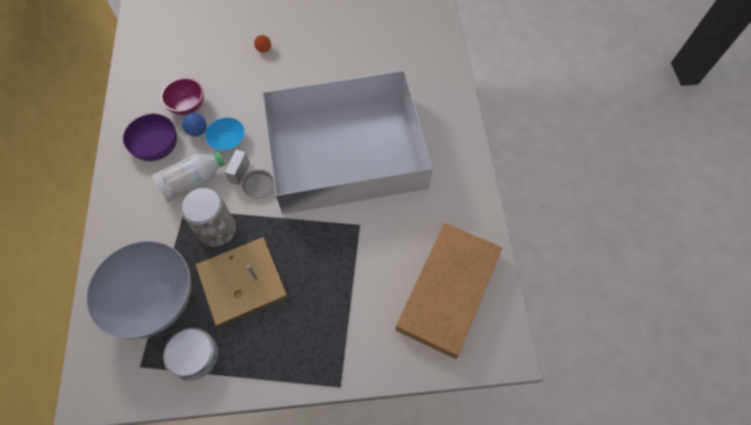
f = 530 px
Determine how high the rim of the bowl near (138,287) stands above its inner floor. 7.0 centimetres.
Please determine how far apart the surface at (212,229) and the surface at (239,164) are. 16.4 centimetres.
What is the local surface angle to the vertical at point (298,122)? 90°.
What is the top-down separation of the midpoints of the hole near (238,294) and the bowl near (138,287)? 15.7 centimetres.
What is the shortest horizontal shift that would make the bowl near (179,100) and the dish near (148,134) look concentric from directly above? 11.2 centimetres.
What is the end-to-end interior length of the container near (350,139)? 29.8 centimetres.
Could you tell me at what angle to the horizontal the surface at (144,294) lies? 0°.
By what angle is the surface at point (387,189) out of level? 90°.
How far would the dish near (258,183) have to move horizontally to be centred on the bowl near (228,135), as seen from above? 13.7 centimetres.
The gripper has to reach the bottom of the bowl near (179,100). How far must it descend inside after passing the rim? 3.4 centimetres.
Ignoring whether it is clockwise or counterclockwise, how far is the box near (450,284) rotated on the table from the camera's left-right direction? 64°.
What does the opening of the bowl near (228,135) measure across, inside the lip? 8.1 centimetres.
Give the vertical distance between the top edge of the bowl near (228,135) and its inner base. 2.1 centimetres.
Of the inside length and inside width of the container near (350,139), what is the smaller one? 24.3 centimetres.
